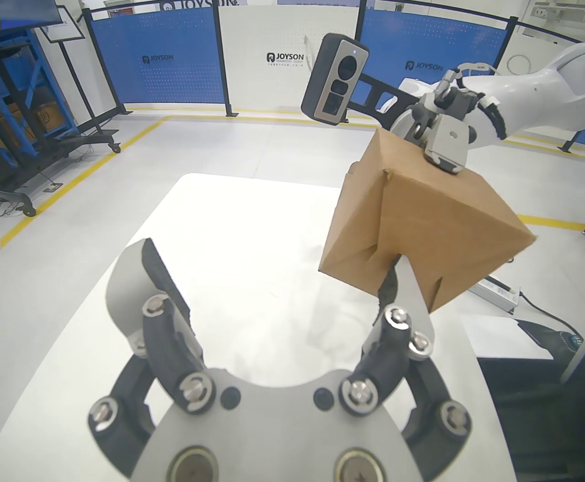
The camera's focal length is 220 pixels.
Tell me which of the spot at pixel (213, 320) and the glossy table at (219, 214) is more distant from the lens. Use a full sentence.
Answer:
As for the spot at pixel (213, 320) and the glossy table at (219, 214), the farther away is the glossy table at (219, 214).
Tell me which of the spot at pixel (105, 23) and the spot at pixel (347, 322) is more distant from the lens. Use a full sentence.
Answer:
As for the spot at pixel (105, 23) and the spot at pixel (347, 322), the farther away is the spot at pixel (105, 23).
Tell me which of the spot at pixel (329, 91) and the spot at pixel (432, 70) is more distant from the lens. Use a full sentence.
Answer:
As for the spot at pixel (329, 91) and the spot at pixel (432, 70), the farther away is the spot at pixel (432, 70).
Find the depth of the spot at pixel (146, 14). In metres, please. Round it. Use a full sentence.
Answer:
Along the camera's viewing axis, the spot at pixel (146, 14) is 2.1 m out.
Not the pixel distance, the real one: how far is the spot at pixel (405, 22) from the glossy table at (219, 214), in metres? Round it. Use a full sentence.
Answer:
The straight-line distance between the spot at pixel (405, 22) and the glossy table at (219, 214) is 2.9 m.
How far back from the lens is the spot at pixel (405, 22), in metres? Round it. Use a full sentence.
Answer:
The image puts the spot at pixel (405, 22) at a depth of 1.9 m.
